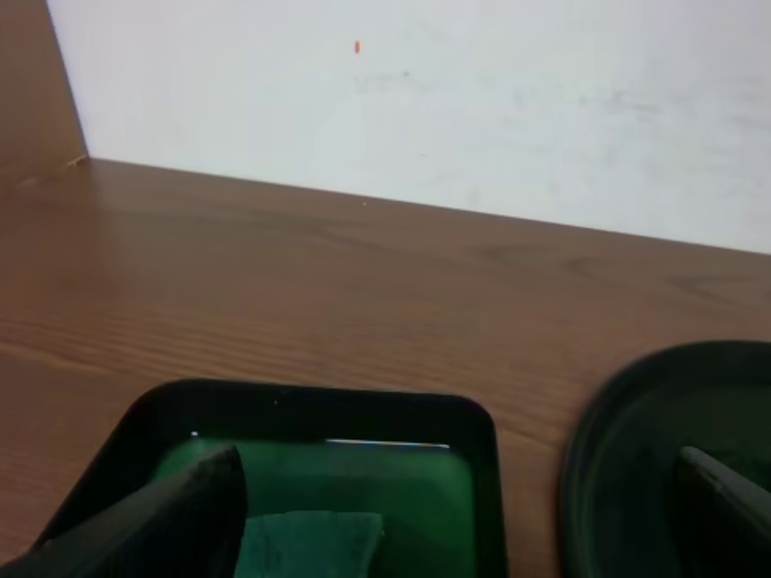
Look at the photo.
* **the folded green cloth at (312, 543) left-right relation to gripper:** left
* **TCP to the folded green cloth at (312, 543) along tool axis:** 0.092 metres
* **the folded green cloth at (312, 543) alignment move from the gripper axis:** left: 0.066 metres and down: 0.138 metres
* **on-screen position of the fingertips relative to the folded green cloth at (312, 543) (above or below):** above
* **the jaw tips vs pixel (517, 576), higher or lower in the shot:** higher
